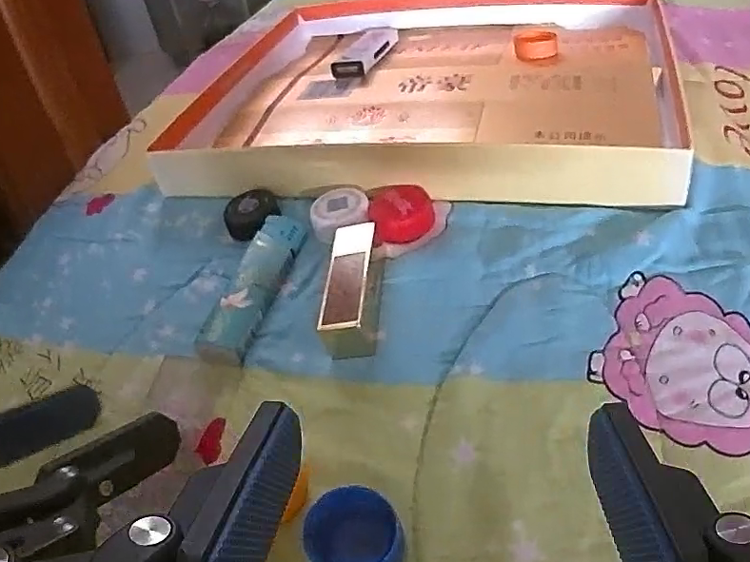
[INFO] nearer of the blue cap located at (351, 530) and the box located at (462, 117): The blue cap.
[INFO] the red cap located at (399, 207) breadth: 3.0 cm.
